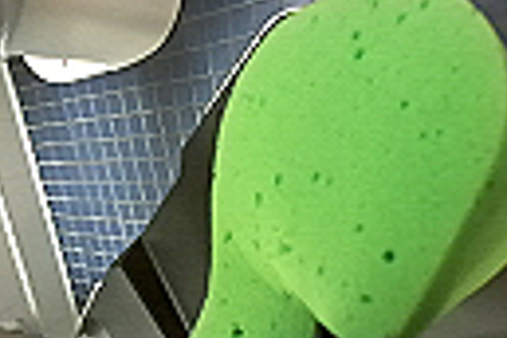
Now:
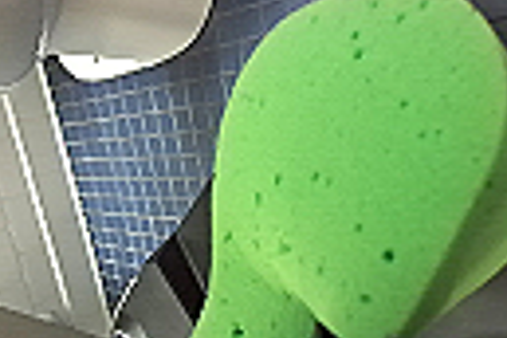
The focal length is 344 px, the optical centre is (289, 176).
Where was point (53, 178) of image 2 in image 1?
[19, 183]
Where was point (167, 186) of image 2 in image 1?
[135, 190]
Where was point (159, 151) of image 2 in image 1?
[127, 155]
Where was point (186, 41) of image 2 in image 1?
[155, 44]
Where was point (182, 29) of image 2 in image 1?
[151, 32]
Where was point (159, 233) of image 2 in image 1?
[127, 237]
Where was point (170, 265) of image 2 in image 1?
[135, 268]
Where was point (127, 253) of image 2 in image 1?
[96, 257]
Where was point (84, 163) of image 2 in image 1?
[52, 166]
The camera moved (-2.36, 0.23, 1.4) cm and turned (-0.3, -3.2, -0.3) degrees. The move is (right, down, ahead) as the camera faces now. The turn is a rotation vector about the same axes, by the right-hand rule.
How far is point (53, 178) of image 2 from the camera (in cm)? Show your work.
In image 1: (19, 183)
Lens distortion: small
With the camera's turn undone = (19, 183) rotated by (0.3, 3.2, 0.3) degrees = (49, 180)
Disparity in x = 49 - 53 = -4 px, too small to triangulate
Estimated depth ~ 99.9 cm
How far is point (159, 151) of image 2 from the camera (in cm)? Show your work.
In image 1: (127, 155)
Lens distortion: small
With the camera's turn undone = (127, 155) rotated by (0.3, 3.2, 0.3) degrees = (150, 153)
Disparity in x = 150 - 159 = -9 px, too small to triangulate
Estimated depth ~ 80.5 cm
